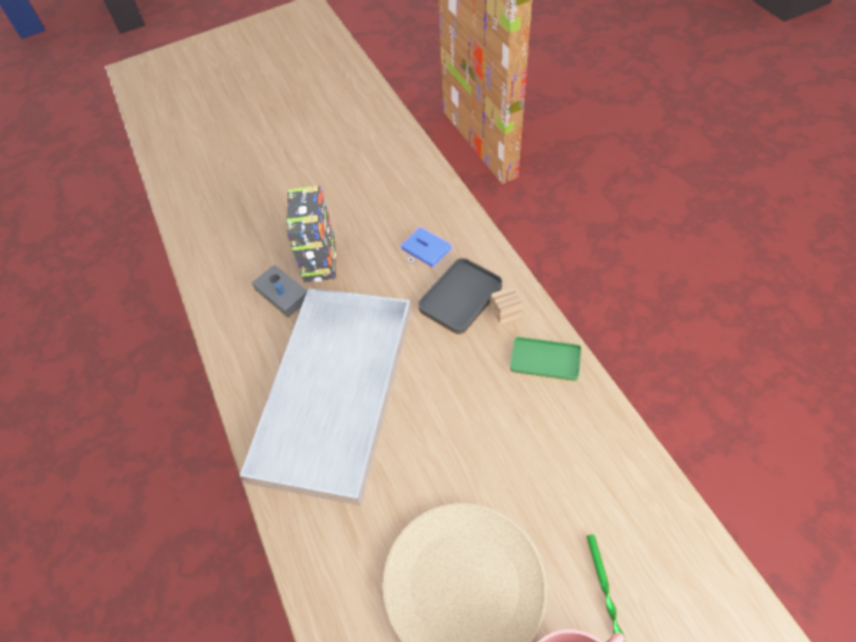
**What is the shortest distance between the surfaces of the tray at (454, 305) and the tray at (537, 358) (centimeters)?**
6.8

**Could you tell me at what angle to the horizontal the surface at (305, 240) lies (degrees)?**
90

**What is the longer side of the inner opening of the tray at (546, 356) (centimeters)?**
9.3

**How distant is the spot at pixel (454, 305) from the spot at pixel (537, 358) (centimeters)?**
15.3

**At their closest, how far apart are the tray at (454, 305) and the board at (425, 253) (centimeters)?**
2.8

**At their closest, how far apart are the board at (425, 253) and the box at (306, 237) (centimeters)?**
11.0

